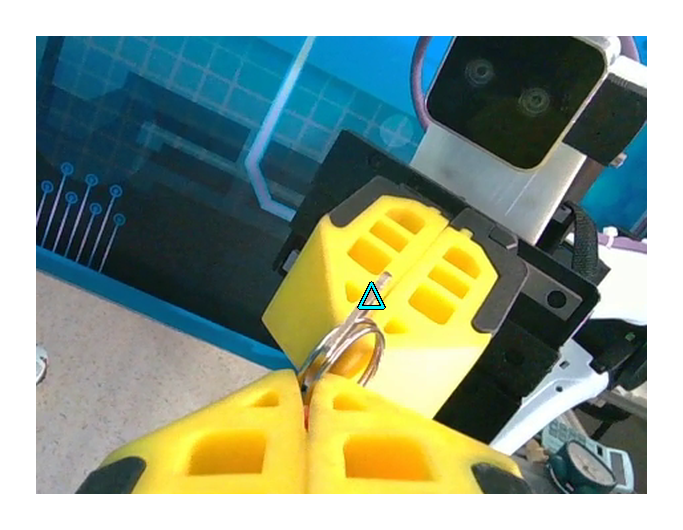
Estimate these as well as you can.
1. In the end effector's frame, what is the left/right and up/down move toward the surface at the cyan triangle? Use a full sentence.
You point straight at the surface at the cyan triangle after moving 1.4 cm to the right and 0.6 cm up.
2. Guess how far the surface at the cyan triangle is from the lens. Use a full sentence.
The distance from the camera to the surface at the cyan triangle is 11.3 cm.
